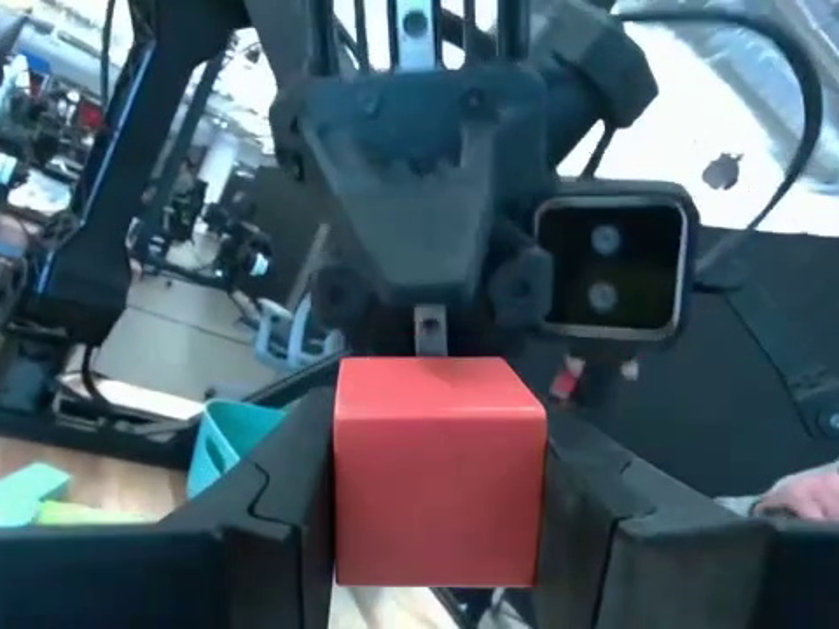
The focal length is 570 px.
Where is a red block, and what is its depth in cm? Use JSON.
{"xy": [439, 463], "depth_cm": 8.1}
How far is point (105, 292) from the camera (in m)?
0.459
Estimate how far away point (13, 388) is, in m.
0.458
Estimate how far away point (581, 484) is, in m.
0.070
